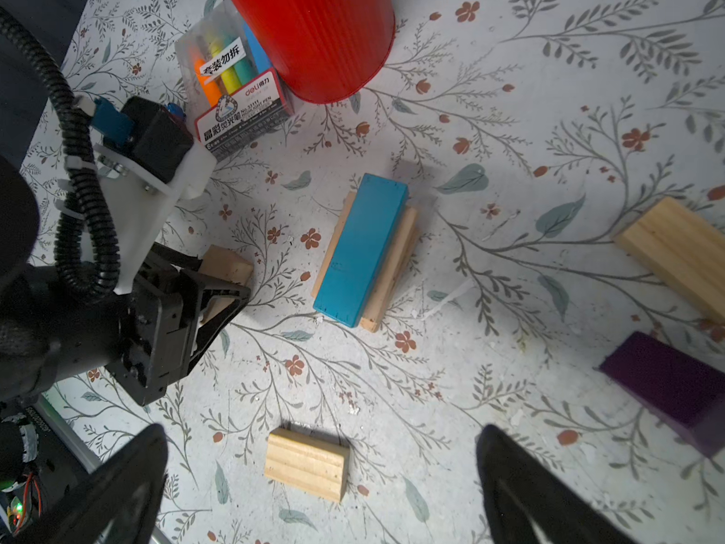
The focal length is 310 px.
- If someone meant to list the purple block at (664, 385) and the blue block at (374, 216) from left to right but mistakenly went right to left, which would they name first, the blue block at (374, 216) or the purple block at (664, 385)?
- The purple block
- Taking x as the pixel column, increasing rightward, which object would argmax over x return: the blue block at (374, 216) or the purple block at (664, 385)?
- The purple block
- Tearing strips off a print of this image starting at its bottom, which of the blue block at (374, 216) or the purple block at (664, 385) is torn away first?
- The purple block
